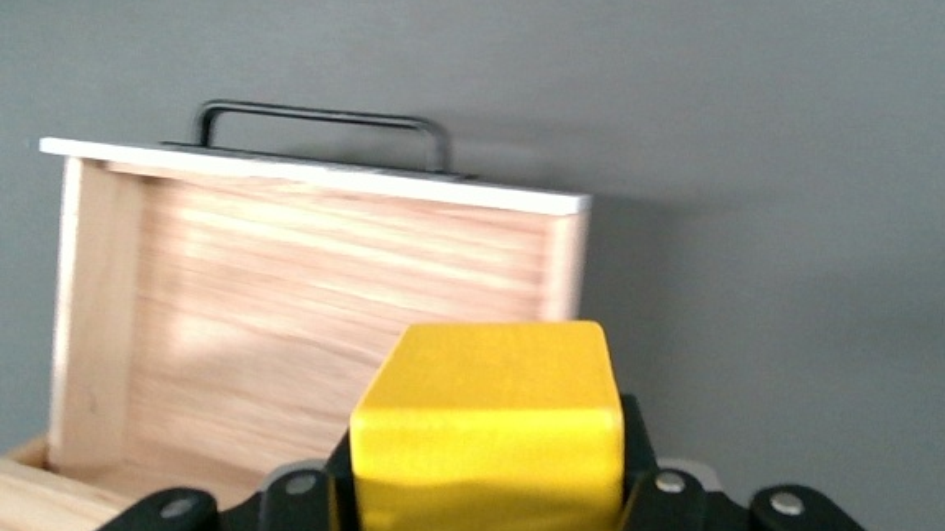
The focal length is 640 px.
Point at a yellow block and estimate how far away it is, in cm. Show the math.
Position in the image: (487, 431)
Opposite edges: (352, 462), (622, 462)
Span in pixels = 622 - 352 = 270 px
Actual span ~ 5.0 cm
Distance from the camera = focal length * actual span / span in pixels = 640 * 5.0 / 270 = 11.9 cm
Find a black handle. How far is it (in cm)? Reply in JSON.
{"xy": [439, 160], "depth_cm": 40.7}
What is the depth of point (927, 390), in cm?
46.2
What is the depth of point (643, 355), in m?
0.499
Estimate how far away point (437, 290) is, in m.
0.413
